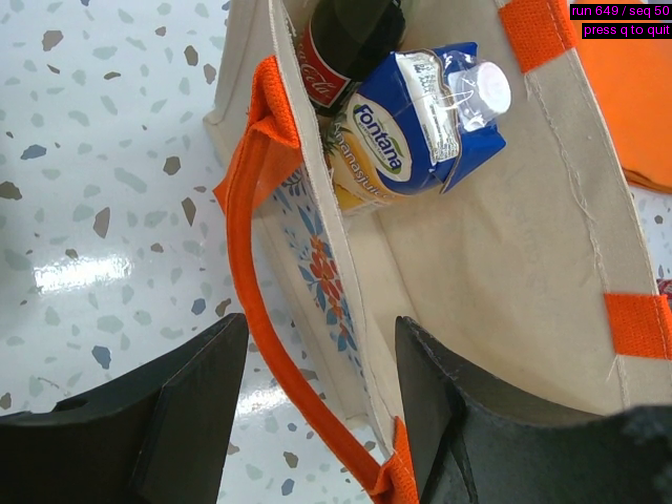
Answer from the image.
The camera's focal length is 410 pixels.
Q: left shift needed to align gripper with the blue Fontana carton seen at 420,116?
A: No.
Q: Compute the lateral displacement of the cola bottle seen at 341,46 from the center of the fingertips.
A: 0.9 cm to the right.
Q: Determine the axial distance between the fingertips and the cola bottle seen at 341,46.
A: 17.7 cm.
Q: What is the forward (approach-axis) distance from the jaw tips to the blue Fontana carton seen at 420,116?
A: 11.2 cm.
